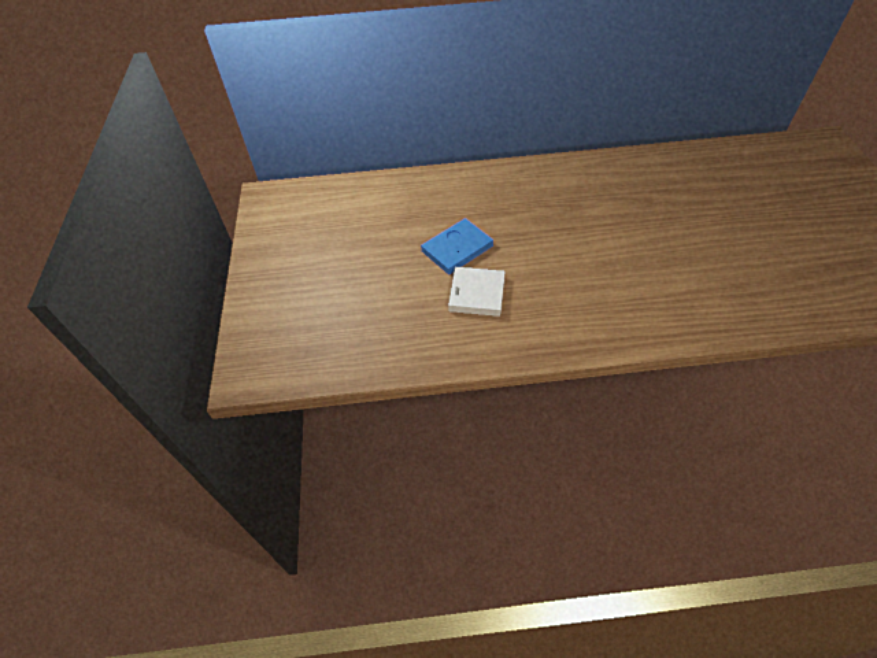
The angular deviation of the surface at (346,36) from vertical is 0°.
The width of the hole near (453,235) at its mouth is 27 millimeters.
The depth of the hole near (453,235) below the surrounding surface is 4 millimeters.
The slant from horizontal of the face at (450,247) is 2°.
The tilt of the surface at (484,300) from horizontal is 1°.
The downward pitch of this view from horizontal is 53°.
